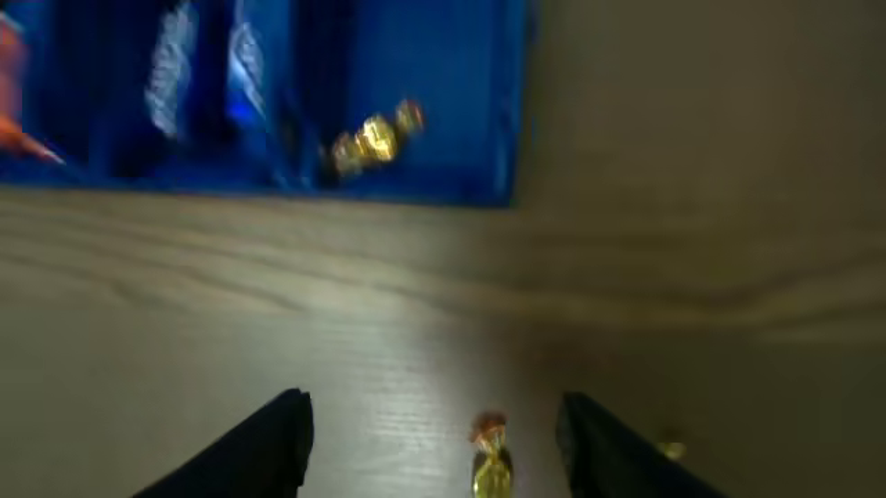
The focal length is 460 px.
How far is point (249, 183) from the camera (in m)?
0.230
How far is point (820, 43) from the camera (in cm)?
25.6
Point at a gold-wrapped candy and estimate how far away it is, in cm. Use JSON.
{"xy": [367, 150], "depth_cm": 24.8}
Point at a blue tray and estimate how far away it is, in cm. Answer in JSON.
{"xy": [380, 53], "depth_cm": 26.2}
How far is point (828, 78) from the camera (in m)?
0.254
